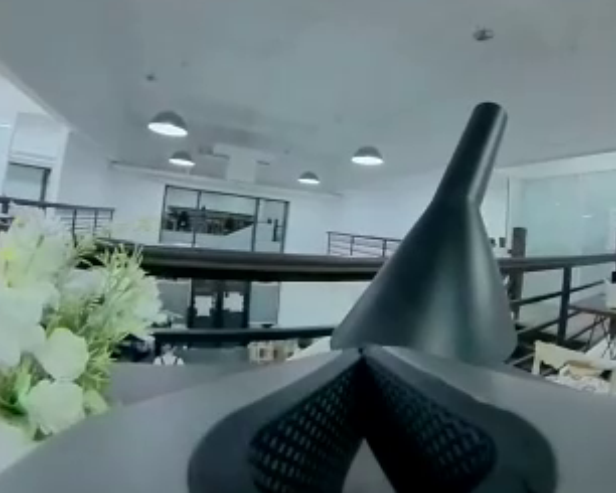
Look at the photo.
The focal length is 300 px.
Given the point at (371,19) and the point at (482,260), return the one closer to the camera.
The point at (482,260)

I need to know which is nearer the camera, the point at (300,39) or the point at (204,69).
The point at (300,39)

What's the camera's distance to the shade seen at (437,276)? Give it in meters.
0.21 m

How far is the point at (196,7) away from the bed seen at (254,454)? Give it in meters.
Can't see any bed

